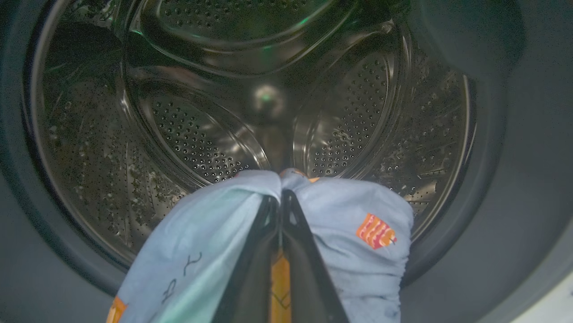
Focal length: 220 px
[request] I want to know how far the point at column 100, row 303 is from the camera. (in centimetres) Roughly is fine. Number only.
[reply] 16
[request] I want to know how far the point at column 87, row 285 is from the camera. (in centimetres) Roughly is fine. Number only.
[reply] 15
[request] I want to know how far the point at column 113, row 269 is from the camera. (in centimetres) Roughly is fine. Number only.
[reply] 18
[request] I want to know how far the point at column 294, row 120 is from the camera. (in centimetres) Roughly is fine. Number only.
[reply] 39
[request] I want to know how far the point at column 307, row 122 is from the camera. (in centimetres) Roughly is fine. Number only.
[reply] 39
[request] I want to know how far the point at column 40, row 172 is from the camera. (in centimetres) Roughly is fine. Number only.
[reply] 15
